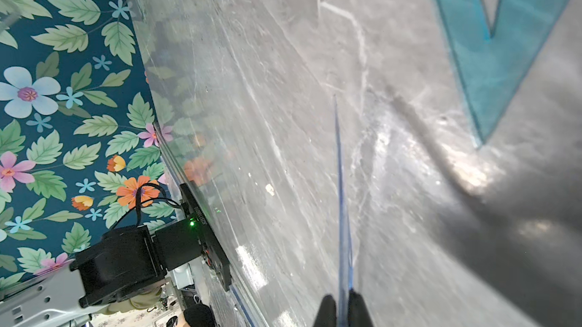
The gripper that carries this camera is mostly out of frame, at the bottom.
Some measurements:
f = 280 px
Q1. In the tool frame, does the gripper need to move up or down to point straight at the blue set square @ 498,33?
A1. Up.

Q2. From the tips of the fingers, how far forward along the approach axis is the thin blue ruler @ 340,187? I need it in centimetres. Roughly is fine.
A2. 6 centimetres.

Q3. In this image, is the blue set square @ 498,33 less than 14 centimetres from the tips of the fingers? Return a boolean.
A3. True

